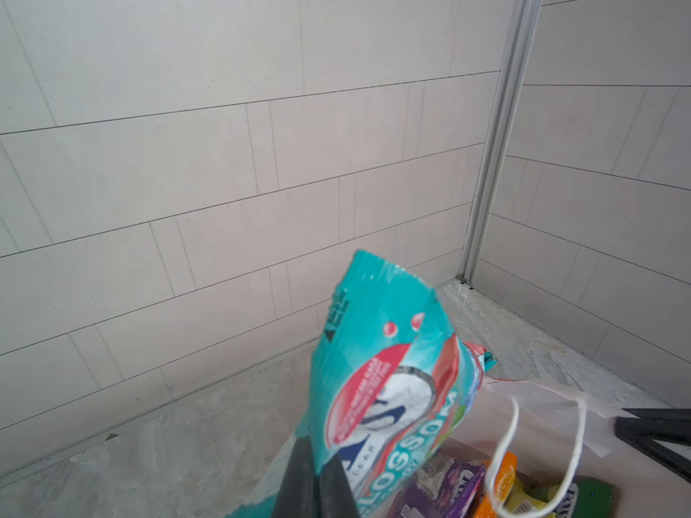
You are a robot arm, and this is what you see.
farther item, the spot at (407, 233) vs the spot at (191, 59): The spot at (407, 233).
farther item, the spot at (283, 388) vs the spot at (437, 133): The spot at (437, 133).
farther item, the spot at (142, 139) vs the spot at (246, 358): The spot at (246, 358).
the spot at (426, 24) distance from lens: 57.7cm.
